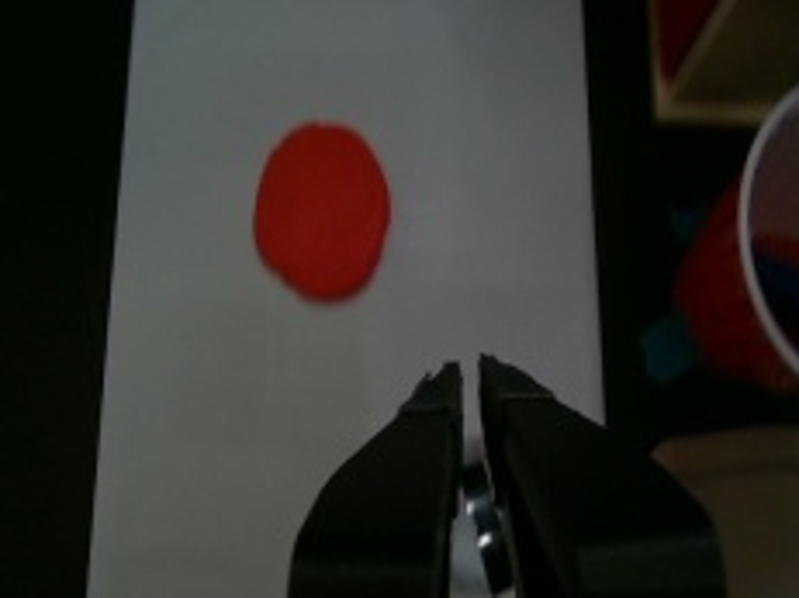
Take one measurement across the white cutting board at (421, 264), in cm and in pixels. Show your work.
Actual size ≈ 26.6 cm
Edge pixels: (115, 264), (593, 264)
Size in the image = 593 - 115 = 478 px
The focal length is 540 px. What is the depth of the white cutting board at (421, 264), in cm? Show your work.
Distance = focal length × actual size / size in the image = 540 × 26.6 / 478 = 30.1 cm
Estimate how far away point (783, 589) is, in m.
0.281
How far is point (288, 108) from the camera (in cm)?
30.9
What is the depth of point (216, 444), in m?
0.288
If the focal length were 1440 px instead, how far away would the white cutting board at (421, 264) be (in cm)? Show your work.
Distance = focal length × actual size / size in the image = 1440 × 26.6 / 478 = 80.1 cm
